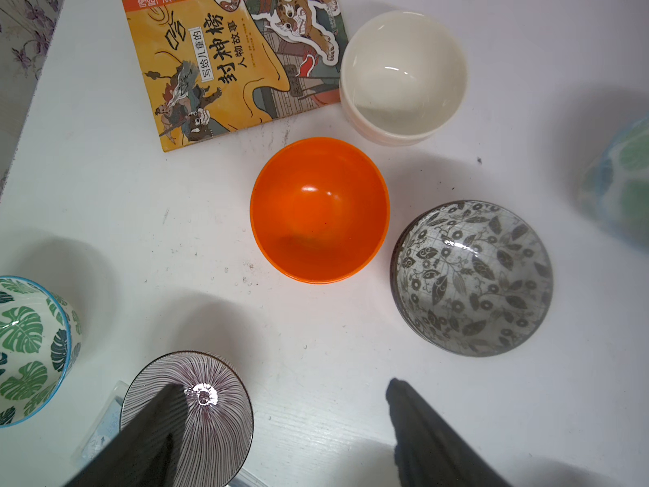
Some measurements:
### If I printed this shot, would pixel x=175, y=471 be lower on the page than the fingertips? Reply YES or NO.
YES.

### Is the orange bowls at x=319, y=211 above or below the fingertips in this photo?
In the photo, the orange bowls at x=319, y=211 is above the fingertips.

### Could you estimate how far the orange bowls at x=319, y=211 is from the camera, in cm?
Looks like 27.3 cm.

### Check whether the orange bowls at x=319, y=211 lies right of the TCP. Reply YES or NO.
YES

